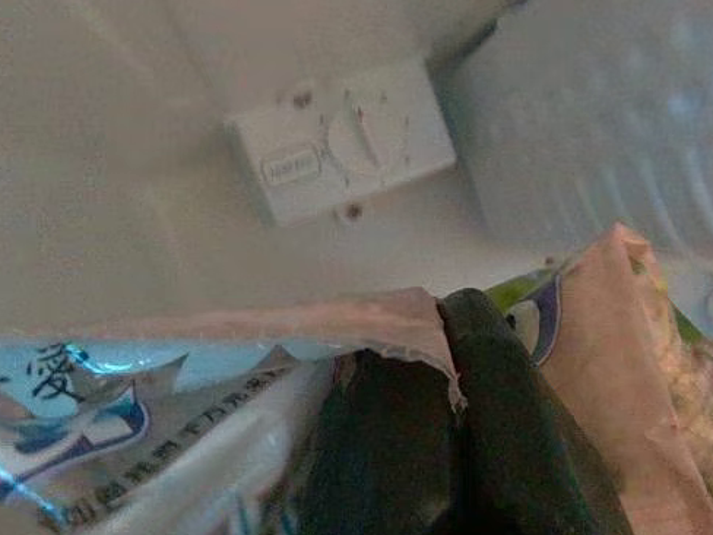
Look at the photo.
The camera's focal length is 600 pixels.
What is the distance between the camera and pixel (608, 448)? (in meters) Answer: About 0.075 m.
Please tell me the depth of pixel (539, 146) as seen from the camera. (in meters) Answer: I'd estimate 0.210 m.
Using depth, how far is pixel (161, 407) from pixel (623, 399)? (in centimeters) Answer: The distance is about 5.9 cm.
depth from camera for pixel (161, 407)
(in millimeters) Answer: Its depth is about 77 mm.
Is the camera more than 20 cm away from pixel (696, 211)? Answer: No
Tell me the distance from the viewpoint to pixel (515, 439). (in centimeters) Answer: Roughly 6.2 cm.
